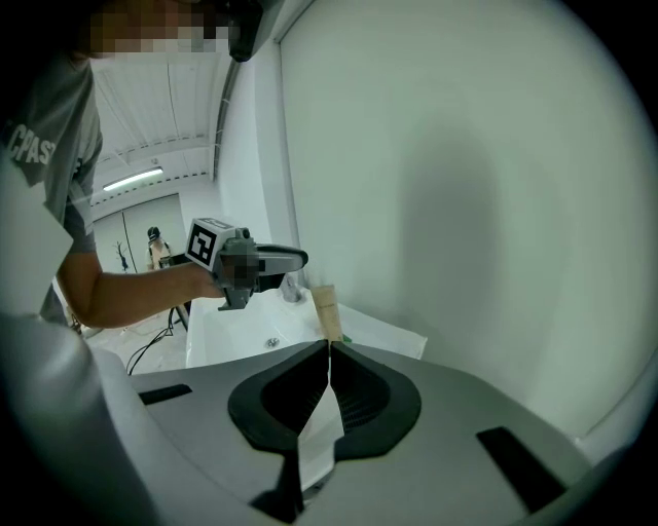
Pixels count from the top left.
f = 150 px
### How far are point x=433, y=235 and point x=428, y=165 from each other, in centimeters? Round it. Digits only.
18

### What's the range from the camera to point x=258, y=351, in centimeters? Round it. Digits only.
53

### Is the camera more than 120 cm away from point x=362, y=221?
no

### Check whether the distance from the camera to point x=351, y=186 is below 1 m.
yes

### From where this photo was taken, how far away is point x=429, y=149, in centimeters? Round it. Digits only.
30

